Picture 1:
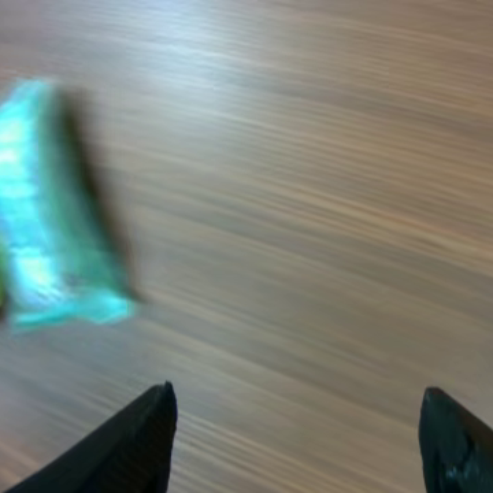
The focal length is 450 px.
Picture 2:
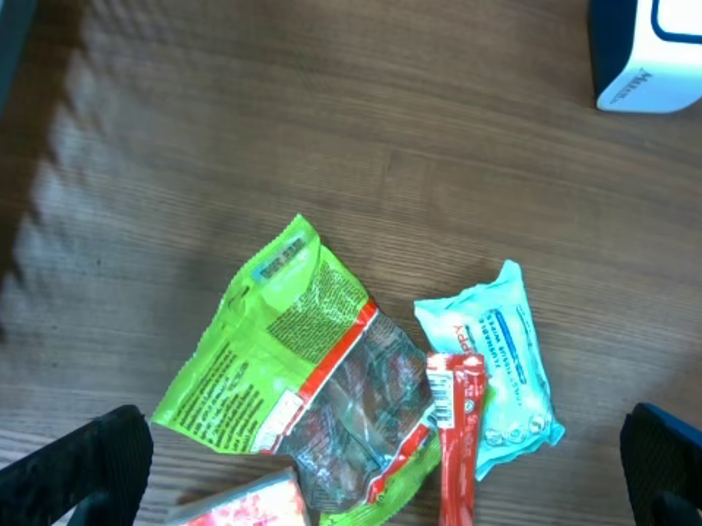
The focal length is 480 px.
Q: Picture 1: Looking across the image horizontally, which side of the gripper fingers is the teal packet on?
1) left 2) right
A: 1
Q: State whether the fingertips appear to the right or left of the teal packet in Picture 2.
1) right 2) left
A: 2
